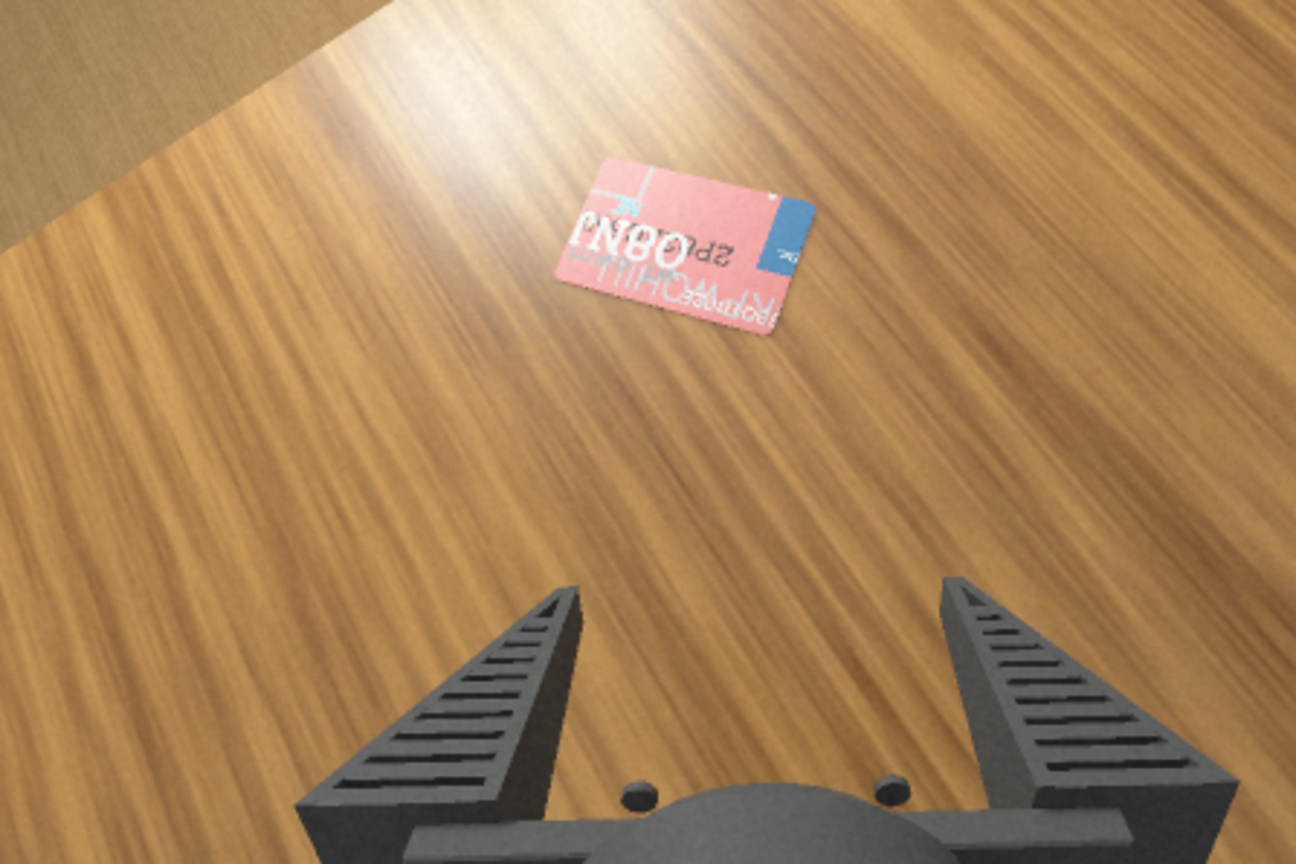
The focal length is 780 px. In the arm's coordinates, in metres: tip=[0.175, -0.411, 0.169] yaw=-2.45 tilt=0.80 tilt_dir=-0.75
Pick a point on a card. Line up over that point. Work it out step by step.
Card: pixel (688, 244)
Spot straight below the gripper: (792, 617)
Offset right in the image ≈ -0.033 m
Offset up in the image ≈ 0.134 m
Image right, in the arm's axes = (cos(yaw), sin(yaw)) = (cos(-2.45), sin(-2.45)) = (-0.770, -0.638)
Image up, in the arm's axes = (-sin(yaw), cos(yaw)) = (0.638, -0.770)
Move = offset right × image right + offset up × image up = -0.033 × (-0.770, -0.638) + 0.134 × (0.638, -0.770) = (0.111, -0.082) m
New position = tip + move = (0.175, -0.411) + (0.111, -0.082) = (0.286, -0.493) m
Distance to move = √(0.111² + (-0.082)²) = 0.138 m
Lined up before the move (within 0.02 m)? 0.138 ≥ 0.02, so no
